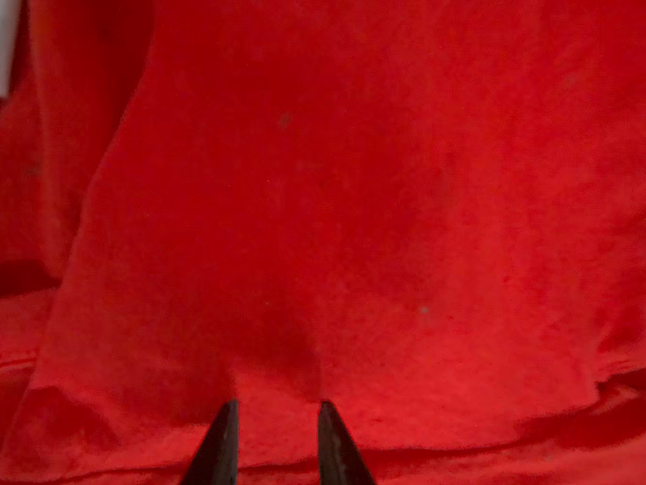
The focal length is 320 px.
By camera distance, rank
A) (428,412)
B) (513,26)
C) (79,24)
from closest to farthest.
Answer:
(79,24) → (513,26) → (428,412)

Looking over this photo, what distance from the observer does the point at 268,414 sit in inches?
4.28

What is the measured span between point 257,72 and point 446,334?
0.314 feet

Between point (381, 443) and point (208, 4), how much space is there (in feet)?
0.47

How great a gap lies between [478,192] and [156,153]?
92 mm

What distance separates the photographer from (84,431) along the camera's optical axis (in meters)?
0.09

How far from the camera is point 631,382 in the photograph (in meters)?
0.14

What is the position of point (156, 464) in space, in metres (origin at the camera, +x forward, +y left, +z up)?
(0.100, 0.055, -0.069)

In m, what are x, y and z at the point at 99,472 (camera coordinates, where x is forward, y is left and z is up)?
(0.095, 0.072, -0.070)

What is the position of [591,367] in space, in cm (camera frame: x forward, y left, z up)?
(13.3, -9.6, -4.2)

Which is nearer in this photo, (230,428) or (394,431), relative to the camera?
(230,428)

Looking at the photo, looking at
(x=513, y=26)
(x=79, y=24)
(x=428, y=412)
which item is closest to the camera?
(x=79, y=24)

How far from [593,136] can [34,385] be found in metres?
0.17

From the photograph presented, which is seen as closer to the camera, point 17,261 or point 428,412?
point 17,261

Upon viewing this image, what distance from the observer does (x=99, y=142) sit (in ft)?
0.24

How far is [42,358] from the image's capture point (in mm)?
79

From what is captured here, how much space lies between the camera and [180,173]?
0.264 feet

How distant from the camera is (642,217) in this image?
0.12 m

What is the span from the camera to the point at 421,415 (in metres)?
0.12

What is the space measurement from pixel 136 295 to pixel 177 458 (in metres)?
0.06

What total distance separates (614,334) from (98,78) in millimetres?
178

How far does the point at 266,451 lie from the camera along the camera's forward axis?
11.3 cm

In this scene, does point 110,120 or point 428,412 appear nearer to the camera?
point 110,120
